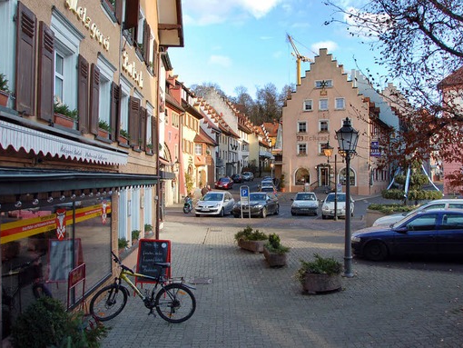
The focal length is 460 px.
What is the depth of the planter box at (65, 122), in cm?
730.1
